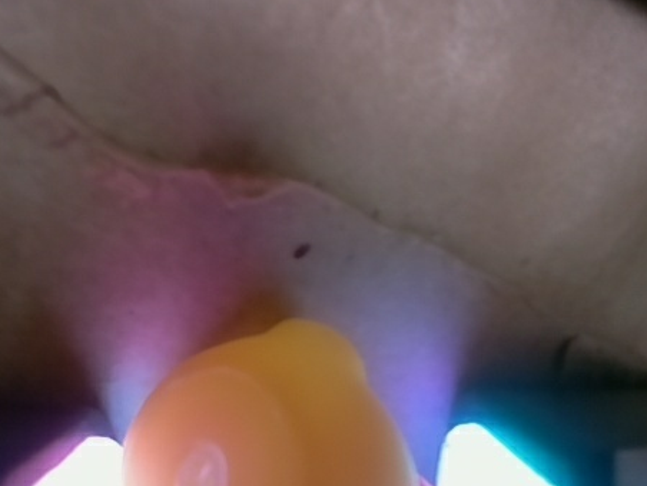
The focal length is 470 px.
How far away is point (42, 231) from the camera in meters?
0.061

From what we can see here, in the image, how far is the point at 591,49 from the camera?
0.063 m

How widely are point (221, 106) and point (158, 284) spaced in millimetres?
26

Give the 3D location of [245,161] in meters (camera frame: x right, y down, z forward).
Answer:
(-0.010, -0.011, 0.063)

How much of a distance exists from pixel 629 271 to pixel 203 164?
66 mm

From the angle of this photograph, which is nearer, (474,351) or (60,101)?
(60,101)

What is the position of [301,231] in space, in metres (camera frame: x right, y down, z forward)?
(-0.003, -0.002, 0.067)

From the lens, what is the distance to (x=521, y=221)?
7.2cm

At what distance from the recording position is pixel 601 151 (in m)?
0.069

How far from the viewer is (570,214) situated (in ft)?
0.235

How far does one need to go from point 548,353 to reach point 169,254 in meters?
0.063

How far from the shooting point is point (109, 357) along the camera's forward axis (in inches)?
2.66

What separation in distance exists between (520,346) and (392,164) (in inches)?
1.48

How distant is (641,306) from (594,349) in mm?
10

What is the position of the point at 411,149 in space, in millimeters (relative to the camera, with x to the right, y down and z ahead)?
(12, -13, 66)

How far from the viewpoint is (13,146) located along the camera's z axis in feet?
0.187

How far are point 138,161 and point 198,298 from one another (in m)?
0.021

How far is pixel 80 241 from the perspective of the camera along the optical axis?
0.203ft

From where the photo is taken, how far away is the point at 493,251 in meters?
0.073

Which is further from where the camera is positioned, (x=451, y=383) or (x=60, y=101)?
(x=451, y=383)
